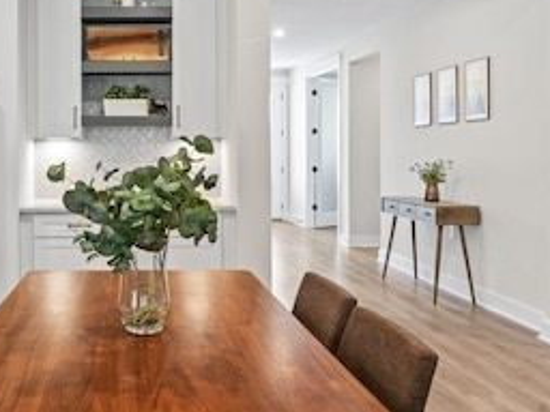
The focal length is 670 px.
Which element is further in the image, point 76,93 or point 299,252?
point 299,252

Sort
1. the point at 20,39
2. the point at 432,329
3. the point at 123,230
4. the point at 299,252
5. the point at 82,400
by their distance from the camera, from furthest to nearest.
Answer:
the point at 299,252 → the point at 432,329 → the point at 20,39 → the point at 123,230 → the point at 82,400

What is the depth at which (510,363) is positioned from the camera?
423 cm

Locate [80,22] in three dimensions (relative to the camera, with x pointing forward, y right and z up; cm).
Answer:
(429, -130, 124)

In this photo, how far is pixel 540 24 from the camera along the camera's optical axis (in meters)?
4.90

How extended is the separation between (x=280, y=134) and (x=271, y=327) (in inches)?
417

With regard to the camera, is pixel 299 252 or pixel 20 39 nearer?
pixel 20 39

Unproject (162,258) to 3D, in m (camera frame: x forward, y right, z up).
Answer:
(1.75, -0.30, -0.14)

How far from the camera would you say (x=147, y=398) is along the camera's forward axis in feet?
4.20

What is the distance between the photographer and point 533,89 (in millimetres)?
4998

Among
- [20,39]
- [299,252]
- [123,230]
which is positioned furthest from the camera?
[299,252]

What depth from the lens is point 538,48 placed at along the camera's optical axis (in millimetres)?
4931

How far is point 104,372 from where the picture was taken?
1.41m

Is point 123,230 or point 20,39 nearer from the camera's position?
point 123,230

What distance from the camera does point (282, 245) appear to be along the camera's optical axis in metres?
9.12

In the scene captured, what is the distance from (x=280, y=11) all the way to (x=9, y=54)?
3534 millimetres

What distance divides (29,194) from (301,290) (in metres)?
2.65

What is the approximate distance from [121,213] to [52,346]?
367mm

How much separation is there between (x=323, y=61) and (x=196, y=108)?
589 cm

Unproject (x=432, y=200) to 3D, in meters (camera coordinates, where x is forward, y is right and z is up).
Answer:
(6.09, 1.28, 0.05)

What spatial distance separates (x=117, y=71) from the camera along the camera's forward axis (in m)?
4.45

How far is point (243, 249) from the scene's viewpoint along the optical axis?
164 inches

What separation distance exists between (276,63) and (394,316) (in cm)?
637
